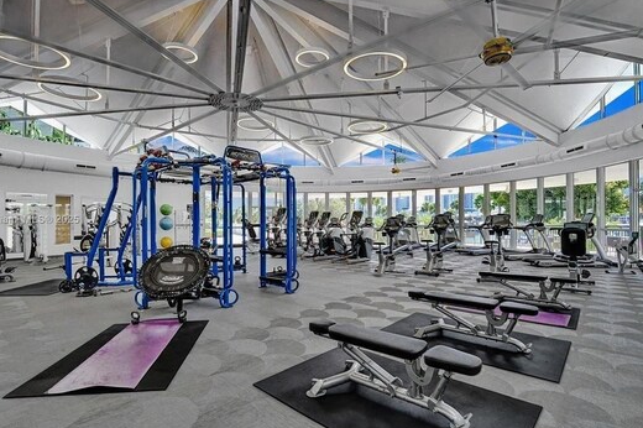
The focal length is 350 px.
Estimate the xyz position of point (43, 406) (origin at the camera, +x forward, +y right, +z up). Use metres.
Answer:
(2.45, -1.97, -1.36)

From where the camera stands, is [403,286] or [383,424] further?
[403,286]

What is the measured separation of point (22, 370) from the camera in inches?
119

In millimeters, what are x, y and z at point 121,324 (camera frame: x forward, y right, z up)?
(4473, -2572, -1426)

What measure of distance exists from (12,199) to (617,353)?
15.7 meters

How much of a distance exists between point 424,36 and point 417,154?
8666mm

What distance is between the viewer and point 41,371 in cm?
300

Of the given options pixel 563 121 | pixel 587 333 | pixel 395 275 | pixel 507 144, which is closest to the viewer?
pixel 587 333

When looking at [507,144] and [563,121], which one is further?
[507,144]

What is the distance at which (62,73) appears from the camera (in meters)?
9.76

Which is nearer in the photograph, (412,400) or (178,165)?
(412,400)

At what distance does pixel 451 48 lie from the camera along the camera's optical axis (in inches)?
342

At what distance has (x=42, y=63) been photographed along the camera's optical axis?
5.56m

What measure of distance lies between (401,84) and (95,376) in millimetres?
11557

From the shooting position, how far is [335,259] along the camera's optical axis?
38.7ft

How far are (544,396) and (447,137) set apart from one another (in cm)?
1361

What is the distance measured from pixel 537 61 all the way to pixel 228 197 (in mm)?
8205

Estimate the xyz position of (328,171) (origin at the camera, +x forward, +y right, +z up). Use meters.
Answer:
(18.10, 0.34, 2.17)

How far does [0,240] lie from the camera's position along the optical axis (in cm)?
771

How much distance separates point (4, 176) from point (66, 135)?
2764 mm

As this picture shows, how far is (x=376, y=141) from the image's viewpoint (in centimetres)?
1685

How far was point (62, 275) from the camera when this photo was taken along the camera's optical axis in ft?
28.1

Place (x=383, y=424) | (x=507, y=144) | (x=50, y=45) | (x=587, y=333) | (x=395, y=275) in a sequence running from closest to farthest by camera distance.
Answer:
(x=383, y=424) < (x=587, y=333) < (x=50, y=45) < (x=395, y=275) < (x=507, y=144)
